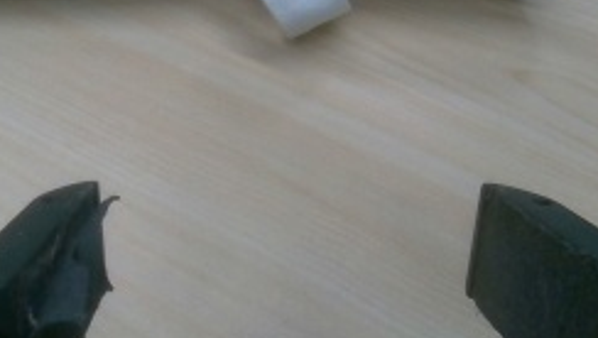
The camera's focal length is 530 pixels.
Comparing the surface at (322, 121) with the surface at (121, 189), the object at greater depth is the surface at (322, 121).
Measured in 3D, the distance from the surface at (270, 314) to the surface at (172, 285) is 1 in.
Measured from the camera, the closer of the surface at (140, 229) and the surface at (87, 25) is the surface at (140, 229).
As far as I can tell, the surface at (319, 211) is 7 in from the camera.
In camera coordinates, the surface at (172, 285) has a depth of 6 in.
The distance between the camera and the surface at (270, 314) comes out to 6 in.
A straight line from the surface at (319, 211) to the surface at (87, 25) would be 5 in long.
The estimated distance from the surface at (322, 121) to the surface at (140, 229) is 3 in.
